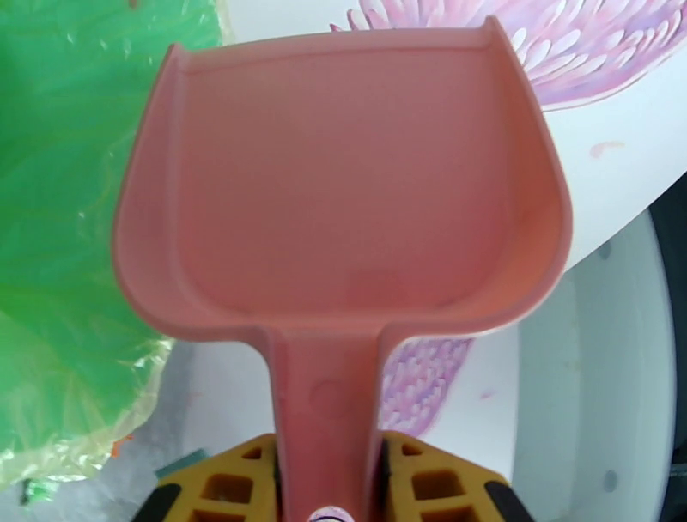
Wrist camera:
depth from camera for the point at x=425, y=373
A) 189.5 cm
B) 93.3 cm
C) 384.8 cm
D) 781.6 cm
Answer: B
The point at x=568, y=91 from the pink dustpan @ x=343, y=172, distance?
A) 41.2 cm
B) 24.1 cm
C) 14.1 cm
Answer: A
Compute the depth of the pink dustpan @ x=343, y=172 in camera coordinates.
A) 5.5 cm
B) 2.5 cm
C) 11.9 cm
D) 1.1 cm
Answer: C
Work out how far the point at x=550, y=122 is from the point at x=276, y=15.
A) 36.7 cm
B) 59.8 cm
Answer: A
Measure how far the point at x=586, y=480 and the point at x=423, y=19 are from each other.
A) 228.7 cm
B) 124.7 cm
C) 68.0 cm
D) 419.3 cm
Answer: A
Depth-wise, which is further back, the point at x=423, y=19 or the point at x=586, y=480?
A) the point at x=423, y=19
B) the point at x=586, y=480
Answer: B
